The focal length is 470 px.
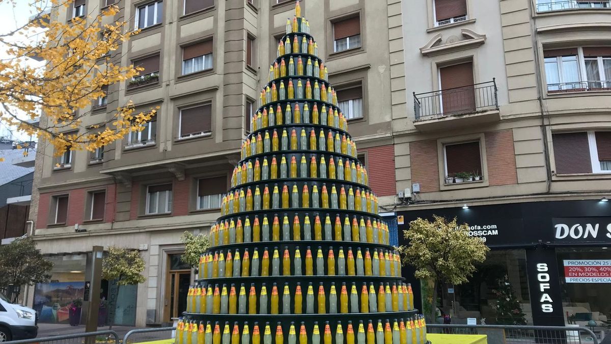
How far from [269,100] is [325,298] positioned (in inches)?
138

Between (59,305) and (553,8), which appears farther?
(59,305)

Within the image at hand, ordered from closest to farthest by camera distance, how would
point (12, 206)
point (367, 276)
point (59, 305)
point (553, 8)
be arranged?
point (367, 276)
point (553, 8)
point (59, 305)
point (12, 206)

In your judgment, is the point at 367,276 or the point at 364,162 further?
the point at 364,162

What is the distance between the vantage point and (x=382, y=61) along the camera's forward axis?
61.0ft

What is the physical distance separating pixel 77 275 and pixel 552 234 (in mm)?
20806

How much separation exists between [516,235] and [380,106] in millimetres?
6775

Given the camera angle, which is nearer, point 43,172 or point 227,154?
point 227,154

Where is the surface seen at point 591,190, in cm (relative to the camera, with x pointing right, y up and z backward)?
(898, -59, -1488)

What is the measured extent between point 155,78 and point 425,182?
13.4 m

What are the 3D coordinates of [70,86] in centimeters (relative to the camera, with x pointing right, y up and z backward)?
(-532, 192, -1072)

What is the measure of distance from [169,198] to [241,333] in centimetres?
1672

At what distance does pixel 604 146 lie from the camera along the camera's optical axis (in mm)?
15445

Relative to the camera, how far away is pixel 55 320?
75.1ft

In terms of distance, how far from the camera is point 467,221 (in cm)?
1595

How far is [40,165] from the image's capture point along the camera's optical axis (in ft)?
84.9

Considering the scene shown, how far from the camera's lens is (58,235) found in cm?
2391

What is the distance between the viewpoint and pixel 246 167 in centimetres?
741

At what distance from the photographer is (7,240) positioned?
87.1 feet

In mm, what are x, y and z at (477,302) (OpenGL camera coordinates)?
(5733, -4352, -15758)

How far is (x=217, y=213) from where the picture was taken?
1991 centimetres

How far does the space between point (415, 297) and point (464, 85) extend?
7722 millimetres

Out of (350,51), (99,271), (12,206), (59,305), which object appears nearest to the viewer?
(99,271)
